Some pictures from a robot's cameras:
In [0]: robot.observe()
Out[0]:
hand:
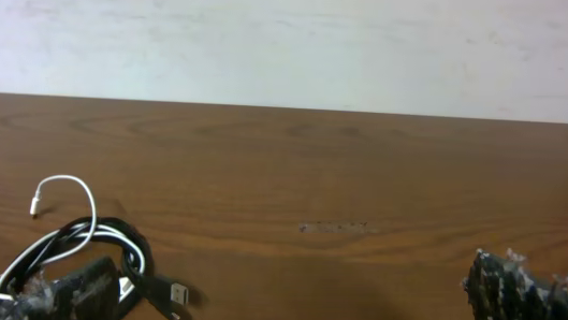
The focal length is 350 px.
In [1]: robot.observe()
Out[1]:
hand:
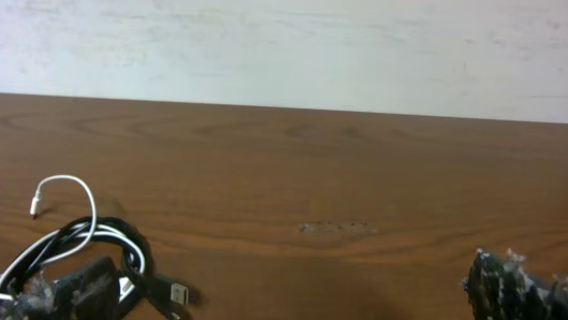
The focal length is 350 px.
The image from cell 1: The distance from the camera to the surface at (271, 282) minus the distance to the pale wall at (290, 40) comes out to -26 centimeters.
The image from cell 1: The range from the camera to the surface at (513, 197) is 41 centimeters.
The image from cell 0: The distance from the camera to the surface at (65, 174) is 42 centimeters.
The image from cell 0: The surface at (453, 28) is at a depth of 54 centimeters.
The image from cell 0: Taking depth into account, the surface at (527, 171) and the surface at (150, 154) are 50 centimeters apart.
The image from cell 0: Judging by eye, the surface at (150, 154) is 46 centimeters from the camera.
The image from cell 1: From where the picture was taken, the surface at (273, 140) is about 50 centimeters away.
